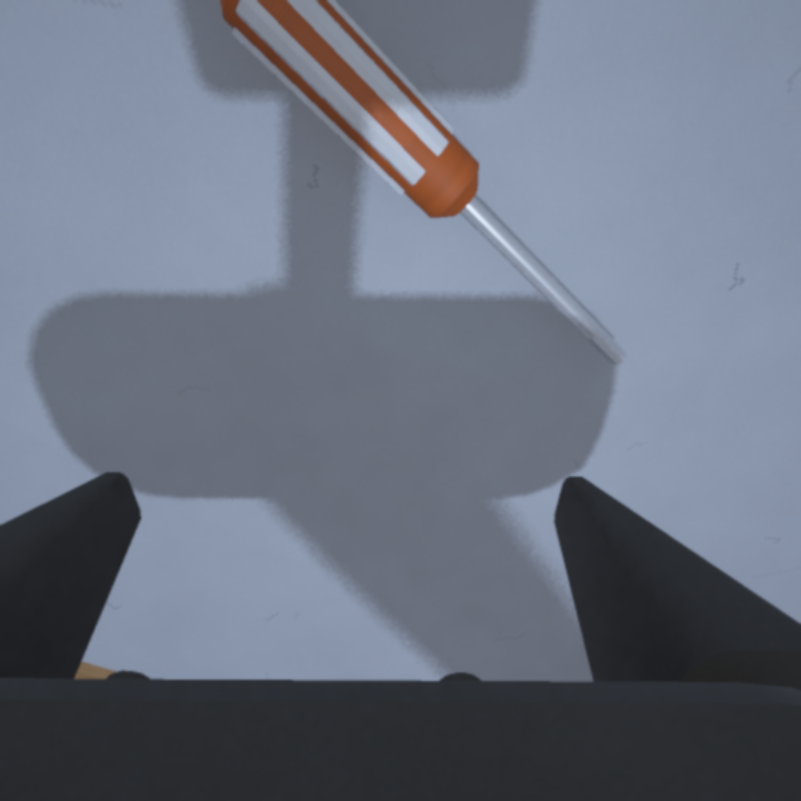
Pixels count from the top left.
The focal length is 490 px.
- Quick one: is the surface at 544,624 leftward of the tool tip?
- nope
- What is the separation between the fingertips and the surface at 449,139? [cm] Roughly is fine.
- about 7 centimeters
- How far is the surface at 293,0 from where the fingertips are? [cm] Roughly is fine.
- about 9 centimeters
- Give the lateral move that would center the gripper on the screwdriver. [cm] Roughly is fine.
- 1 centimeter to the right
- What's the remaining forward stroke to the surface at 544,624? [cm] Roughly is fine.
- about 3 centimeters
